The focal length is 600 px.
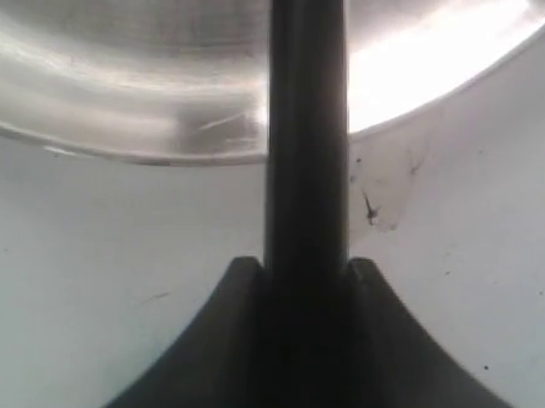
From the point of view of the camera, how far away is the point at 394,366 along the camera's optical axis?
3.12 inches

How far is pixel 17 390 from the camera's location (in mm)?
193

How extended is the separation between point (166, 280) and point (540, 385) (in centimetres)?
12.5

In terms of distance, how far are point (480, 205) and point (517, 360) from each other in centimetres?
5.7

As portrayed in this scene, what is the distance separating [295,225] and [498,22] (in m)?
0.09

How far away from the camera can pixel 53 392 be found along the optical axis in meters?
0.19

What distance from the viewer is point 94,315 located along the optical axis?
0.18m

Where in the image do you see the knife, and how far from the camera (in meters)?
(306, 139), 0.111 meters

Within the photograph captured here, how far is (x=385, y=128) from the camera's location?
16.3 cm

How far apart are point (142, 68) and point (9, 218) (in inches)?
2.23

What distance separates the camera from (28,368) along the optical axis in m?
0.19

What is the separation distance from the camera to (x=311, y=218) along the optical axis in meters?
0.11

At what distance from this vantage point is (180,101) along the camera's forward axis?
0.16m

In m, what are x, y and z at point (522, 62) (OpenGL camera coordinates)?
(0.067, 0.038, -0.159)

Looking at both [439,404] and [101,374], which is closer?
[439,404]

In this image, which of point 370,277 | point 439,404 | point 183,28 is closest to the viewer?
point 439,404

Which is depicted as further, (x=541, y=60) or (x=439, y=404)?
(x=541, y=60)

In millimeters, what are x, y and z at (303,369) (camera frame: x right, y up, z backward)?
(5, -29, -108)
